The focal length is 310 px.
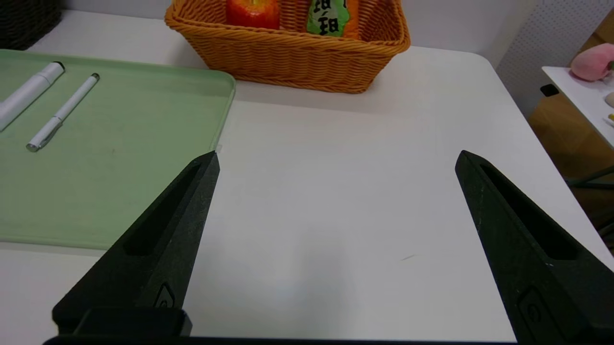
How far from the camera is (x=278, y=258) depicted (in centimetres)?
26.4

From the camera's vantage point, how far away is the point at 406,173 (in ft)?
1.13

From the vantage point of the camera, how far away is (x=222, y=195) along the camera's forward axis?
30.3 centimetres

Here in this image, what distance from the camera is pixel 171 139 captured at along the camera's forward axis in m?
0.34

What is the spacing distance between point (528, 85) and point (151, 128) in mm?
1667

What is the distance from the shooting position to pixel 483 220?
0.352ft

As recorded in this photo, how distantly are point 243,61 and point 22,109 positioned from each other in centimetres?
25.7

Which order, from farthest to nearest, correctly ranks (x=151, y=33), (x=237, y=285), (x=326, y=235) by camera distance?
(x=151, y=33), (x=326, y=235), (x=237, y=285)

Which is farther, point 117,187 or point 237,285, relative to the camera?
point 117,187

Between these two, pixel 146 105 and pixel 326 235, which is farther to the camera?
pixel 146 105

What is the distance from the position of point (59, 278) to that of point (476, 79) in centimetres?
57.5

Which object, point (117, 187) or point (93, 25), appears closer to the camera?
point (117, 187)

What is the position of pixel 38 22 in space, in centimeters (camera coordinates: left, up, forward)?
(39.9, 22.6, 45.5)

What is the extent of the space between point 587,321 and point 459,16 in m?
0.57

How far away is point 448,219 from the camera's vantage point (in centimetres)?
30.9

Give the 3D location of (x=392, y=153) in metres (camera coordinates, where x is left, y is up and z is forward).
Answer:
(-0.096, 0.027, 0.365)

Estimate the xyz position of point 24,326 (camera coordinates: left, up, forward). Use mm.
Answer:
(196, -103, 214)

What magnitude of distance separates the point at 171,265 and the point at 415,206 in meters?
0.28

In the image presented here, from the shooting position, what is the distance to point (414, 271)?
268 millimetres

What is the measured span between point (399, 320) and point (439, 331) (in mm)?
31

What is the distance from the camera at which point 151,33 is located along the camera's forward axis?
1.664 ft

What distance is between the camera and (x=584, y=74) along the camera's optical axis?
1.01 meters

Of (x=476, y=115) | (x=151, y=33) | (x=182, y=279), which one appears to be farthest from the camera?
(x=151, y=33)
